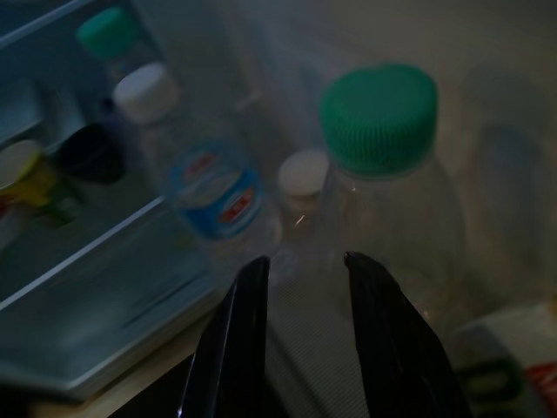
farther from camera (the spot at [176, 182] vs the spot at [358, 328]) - the spot at [176, 182]
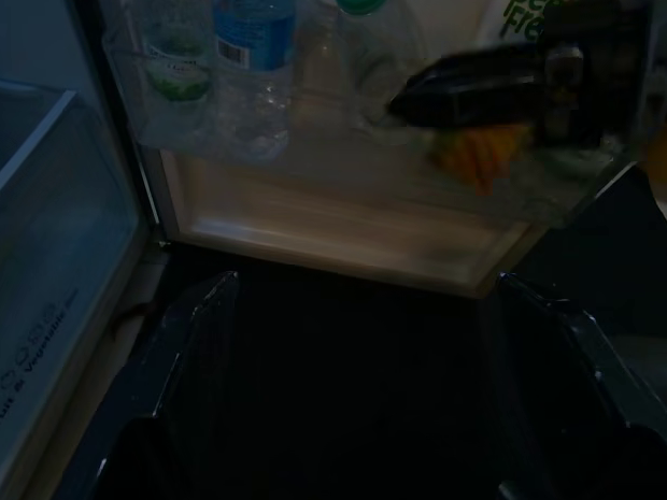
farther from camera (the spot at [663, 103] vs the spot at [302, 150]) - the spot at [302, 150]
